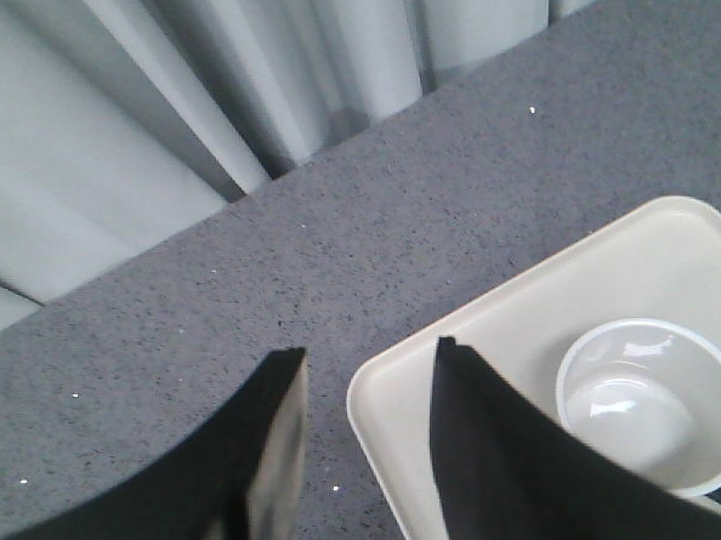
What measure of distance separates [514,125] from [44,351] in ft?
1.484

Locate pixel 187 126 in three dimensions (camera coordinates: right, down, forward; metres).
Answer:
(-0.141, -0.117, 0.485)

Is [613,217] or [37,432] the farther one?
[37,432]

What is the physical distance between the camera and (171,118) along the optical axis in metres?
0.471

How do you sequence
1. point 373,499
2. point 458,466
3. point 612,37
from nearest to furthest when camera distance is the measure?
point 458,466
point 373,499
point 612,37

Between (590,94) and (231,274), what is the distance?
347 mm

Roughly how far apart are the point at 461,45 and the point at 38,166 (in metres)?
0.374

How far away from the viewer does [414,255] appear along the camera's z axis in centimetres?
48.2

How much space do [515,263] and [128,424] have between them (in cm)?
32.6

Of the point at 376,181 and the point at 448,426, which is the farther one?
the point at 376,181

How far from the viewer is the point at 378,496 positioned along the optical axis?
40.7 centimetres

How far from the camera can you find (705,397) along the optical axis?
348 millimetres

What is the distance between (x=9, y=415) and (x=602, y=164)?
52.8 centimetres

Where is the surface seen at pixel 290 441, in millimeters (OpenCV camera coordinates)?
(-11, 28, 99)

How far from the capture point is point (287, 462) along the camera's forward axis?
95mm

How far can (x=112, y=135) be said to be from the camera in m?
0.440

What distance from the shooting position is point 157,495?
0.224 ft

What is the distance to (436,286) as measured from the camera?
0.464 meters

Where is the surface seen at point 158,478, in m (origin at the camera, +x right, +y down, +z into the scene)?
(-0.024, 0.025, 0.072)

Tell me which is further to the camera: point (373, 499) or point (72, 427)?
point (72, 427)

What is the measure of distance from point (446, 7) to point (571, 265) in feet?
0.829

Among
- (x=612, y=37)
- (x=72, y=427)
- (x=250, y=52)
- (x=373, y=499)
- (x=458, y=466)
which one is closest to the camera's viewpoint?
(x=458, y=466)

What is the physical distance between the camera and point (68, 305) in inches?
21.32
